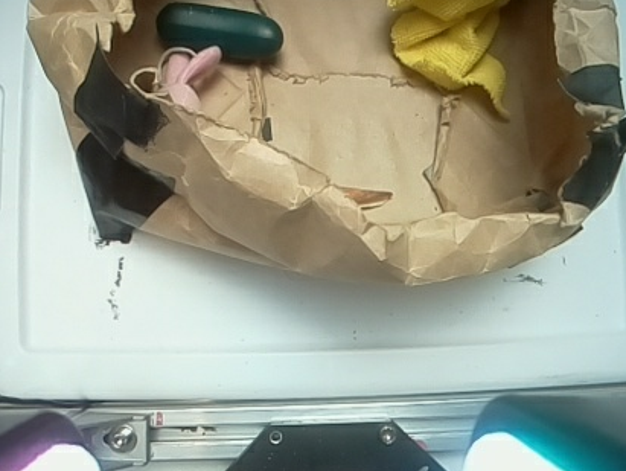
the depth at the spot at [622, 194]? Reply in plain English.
The camera is separated from the spot at [622, 194] by 30.3 centimeters.
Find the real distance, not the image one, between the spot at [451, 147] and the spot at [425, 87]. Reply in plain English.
The distance from the spot at [451, 147] to the spot at [425, 87] is 3.8 centimeters.
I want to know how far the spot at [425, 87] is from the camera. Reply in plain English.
The spot at [425, 87] sits 29.6 centimeters from the camera.
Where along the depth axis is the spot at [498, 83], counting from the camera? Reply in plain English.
The z-distance from the camera to the spot at [498, 83] is 28.4 centimeters.
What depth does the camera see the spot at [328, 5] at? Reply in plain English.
The distance from the camera to the spot at [328, 5] is 30.1 centimeters.
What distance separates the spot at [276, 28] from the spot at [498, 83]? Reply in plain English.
The spot at [276, 28] and the spot at [498, 83] are 12.6 centimeters apart.
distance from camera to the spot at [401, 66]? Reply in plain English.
The spot at [401, 66] appears at a camera distance of 29.7 centimeters.
